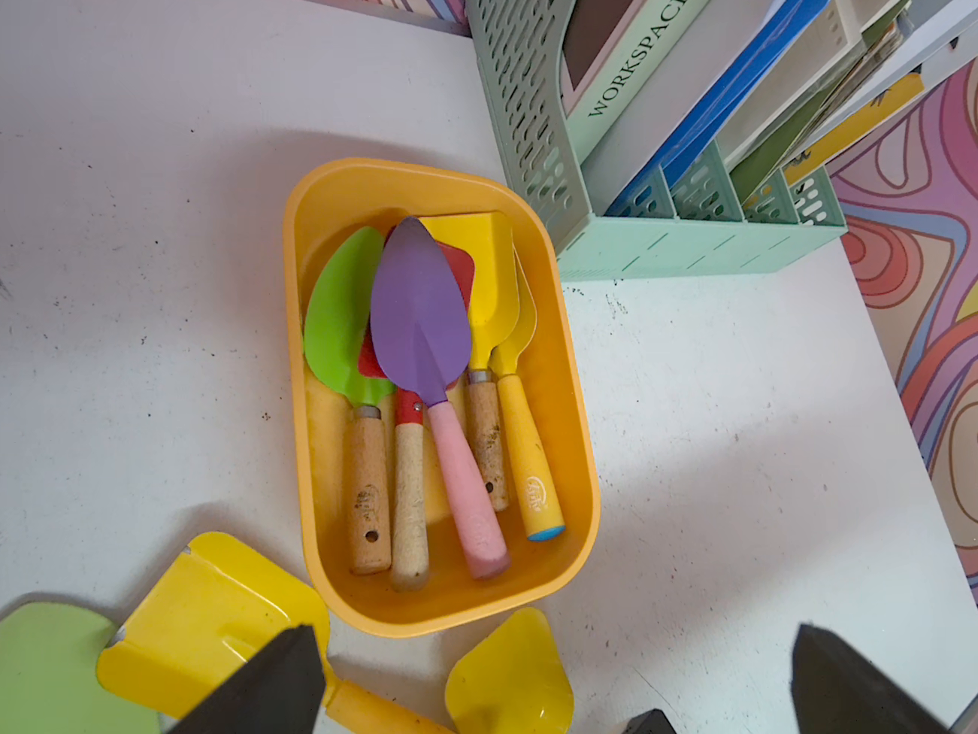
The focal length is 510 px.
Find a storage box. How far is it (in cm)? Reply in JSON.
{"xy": [582, 430], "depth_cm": 31.7}
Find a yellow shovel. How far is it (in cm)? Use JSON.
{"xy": [516, 686], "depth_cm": 30.8}
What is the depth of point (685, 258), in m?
0.454
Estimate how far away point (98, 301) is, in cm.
26.8
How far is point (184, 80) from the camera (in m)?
0.320
